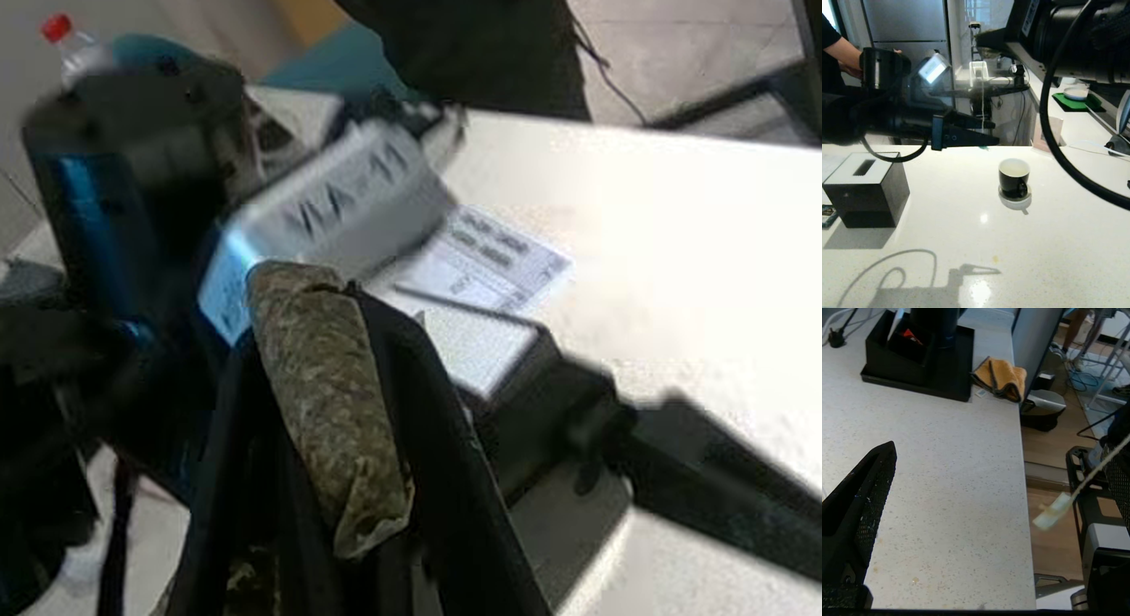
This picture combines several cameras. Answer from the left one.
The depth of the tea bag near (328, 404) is 10.5 cm.
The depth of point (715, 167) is 76.9 cm.
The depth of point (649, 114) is 223.5 cm.
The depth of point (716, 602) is 54.9 cm.
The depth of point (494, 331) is 53.3 cm.
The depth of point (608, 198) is 79.9 cm.
